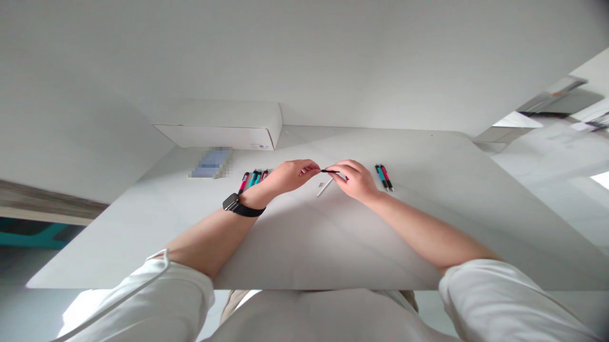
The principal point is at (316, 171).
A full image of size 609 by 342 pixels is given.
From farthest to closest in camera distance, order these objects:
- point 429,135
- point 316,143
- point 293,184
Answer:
point 429,135, point 316,143, point 293,184

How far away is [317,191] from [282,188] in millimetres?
154

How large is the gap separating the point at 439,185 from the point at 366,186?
0.999 feet

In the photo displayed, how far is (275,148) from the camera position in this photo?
0.57 meters

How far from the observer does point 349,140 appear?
0.60 meters

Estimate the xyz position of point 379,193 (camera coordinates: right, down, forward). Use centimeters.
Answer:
(14.2, 6.5, 33.3)

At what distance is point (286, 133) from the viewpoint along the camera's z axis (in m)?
0.62

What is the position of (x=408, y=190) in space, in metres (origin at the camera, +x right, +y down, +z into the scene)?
(0.277, 0.073, 0.442)

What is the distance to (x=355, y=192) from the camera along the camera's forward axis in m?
0.34

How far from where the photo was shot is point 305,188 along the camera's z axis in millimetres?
443

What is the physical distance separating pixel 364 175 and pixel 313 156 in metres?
0.27

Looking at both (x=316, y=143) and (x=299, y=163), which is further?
(x=316, y=143)

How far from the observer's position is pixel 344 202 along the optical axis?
1.314 ft

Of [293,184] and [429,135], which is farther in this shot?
[429,135]

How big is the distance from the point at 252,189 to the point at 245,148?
305 mm

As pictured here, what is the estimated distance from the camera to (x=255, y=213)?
295 mm

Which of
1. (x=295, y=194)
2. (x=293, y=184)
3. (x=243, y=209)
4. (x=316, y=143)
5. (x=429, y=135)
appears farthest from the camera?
(x=429, y=135)

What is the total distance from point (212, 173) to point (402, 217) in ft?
1.75

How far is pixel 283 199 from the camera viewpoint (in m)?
0.42

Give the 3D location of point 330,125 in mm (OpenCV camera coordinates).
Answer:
(63, -263, 634)

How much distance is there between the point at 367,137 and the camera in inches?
24.13

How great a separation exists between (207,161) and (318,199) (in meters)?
0.40

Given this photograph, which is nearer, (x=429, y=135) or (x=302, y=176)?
(x=302, y=176)
